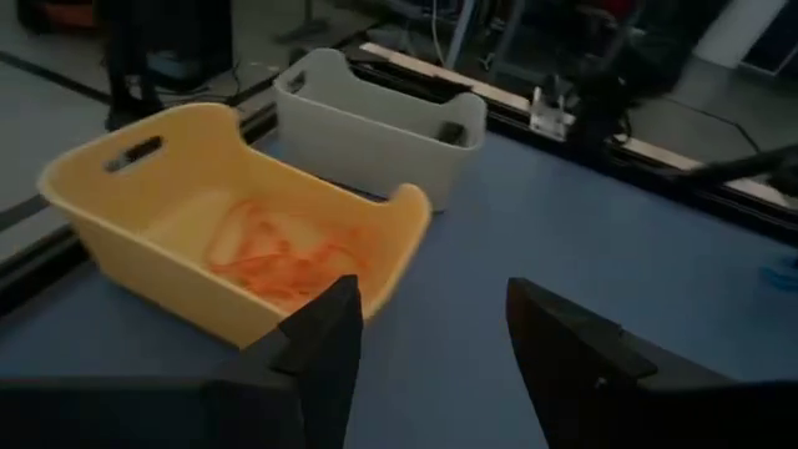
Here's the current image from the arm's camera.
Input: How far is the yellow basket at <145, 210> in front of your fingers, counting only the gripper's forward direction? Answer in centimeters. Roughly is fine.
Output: Still 18 centimeters.
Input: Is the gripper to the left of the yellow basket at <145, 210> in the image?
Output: No
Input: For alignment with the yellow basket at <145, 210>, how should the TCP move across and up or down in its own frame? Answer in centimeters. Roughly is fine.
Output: You'd move 20 centimeters to the left and 3 centimeters down.
